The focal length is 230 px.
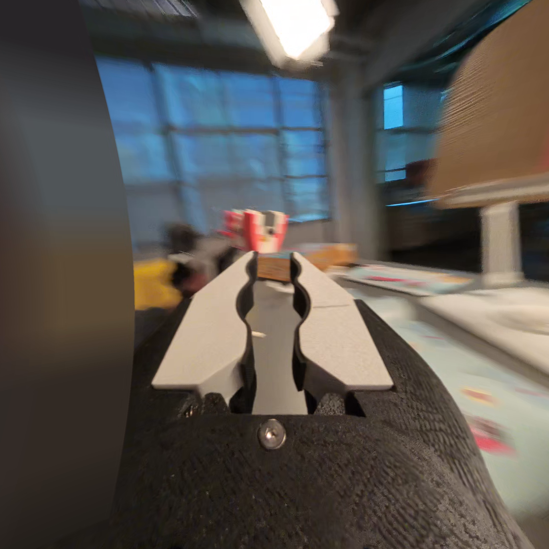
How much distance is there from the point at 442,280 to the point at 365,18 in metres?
4.077

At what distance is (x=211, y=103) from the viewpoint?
2.962m

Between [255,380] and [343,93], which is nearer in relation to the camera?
[255,380]

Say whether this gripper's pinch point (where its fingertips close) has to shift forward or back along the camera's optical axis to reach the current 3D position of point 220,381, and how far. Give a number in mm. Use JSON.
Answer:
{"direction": "back", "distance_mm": 87}

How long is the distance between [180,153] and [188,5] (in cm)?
134.1

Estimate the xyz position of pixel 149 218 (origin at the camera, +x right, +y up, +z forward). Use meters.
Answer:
(-1.575, 0.707, 2.913)

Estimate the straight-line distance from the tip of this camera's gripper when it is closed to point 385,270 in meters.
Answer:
0.502

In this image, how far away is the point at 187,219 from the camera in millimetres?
3087

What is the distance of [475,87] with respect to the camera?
330 millimetres

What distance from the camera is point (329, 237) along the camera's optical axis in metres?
3.876

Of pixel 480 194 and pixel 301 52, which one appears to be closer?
pixel 480 194

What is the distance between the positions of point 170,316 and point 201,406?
1.42 inches

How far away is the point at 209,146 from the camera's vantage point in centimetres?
303.7

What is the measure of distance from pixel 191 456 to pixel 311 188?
396.2cm

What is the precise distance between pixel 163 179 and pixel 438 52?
3.892m

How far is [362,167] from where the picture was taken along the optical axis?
3529mm

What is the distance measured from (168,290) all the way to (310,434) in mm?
402

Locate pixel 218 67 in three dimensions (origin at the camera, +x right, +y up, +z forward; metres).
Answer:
(-0.713, 2.621, 2.910)

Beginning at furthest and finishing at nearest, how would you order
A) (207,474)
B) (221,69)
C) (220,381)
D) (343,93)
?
(343,93), (221,69), (220,381), (207,474)

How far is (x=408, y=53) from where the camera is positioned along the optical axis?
2550 millimetres

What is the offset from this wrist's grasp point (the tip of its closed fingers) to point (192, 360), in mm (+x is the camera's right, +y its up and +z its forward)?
(-25, -40, -83)

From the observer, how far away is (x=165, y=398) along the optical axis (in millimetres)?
61

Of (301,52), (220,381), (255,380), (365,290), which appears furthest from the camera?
(301,52)

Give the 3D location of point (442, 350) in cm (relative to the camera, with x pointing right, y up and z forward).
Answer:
(18.5, -8.4, 25.4)

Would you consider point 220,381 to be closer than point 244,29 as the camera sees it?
Yes

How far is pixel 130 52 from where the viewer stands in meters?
2.561

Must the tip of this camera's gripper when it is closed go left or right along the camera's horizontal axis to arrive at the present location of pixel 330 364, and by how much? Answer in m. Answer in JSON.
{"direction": "right", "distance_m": 0.017}
